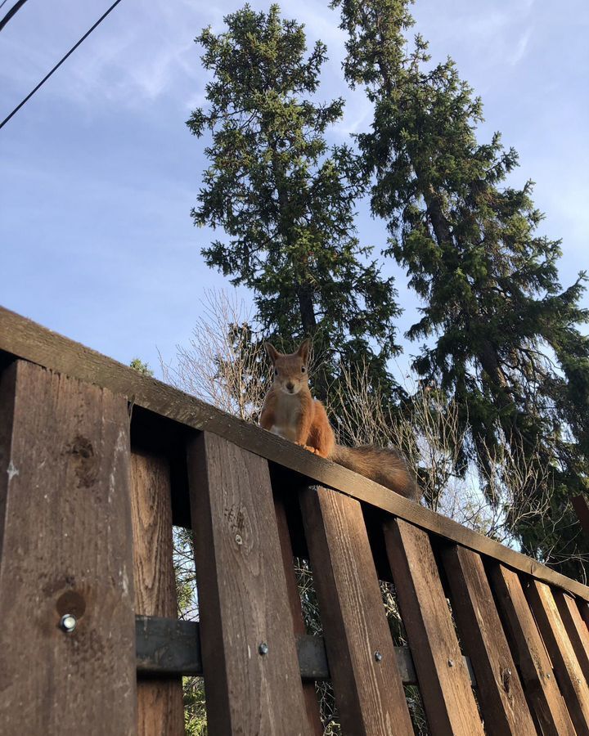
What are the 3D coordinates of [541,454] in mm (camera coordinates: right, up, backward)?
(5527, -1928, -13344)

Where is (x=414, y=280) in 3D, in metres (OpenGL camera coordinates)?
(3.23, 2.35, -16.09)

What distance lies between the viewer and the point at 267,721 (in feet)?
3.25

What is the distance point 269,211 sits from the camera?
1616 cm

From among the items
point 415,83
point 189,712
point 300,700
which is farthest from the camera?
point 415,83

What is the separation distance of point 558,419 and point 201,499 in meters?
14.4

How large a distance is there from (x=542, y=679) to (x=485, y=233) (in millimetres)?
15609

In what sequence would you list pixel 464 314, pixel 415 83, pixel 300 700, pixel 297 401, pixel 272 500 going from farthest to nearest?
pixel 415 83 → pixel 464 314 → pixel 297 401 → pixel 272 500 → pixel 300 700

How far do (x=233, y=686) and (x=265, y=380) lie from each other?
11035 millimetres

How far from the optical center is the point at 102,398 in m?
1.03

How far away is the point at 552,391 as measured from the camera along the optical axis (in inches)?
567

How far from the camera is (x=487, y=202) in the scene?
1661cm

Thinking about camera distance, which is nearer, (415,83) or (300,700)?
(300,700)

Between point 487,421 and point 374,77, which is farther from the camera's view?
point 374,77

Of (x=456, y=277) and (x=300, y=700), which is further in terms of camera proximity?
(x=456, y=277)

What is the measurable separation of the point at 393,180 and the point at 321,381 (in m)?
6.96

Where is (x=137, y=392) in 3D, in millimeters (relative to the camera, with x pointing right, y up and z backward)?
(-289, -44, -1101)

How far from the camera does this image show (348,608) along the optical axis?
1.37 metres

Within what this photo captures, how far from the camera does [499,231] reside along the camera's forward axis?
16250mm

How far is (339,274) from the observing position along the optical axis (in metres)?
15.1

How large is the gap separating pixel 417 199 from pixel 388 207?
33.6 inches

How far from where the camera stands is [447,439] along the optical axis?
11773mm

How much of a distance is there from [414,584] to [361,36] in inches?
810
